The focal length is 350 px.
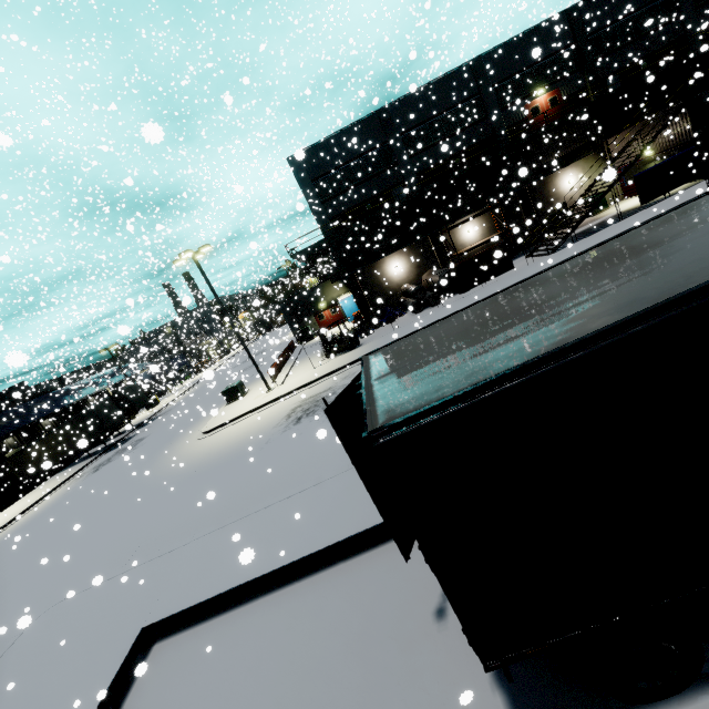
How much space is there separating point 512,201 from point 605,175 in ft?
94.6

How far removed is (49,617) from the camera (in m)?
9.88

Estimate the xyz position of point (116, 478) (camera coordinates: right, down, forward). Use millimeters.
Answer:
(-15093, 7845, 22516)

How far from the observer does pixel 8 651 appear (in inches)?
363

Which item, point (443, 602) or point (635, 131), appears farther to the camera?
point (635, 131)

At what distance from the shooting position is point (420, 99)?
28172 mm

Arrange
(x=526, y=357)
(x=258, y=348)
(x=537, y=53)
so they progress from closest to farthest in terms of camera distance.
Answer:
(x=526, y=357), (x=537, y=53), (x=258, y=348)

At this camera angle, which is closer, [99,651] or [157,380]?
[99,651]

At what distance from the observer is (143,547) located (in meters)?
11.8

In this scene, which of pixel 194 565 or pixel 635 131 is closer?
pixel 194 565

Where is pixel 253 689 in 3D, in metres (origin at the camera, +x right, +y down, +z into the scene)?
(-1.64, 5.44, 5.75)

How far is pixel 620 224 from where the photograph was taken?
70.9ft

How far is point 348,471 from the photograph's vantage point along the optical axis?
9.68 metres

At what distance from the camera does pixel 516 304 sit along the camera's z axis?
4.39 m

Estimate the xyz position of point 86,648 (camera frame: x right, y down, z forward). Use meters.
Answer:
(-5.95, 6.54, 7.88)

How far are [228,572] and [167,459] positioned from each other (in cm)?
1537

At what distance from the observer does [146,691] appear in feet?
21.9

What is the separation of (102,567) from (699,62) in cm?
4936

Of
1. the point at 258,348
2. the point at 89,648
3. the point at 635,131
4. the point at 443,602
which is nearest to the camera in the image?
the point at 443,602

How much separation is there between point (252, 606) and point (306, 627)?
171 cm

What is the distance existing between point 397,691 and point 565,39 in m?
40.1

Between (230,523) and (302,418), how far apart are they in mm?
6818

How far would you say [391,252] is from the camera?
2944cm
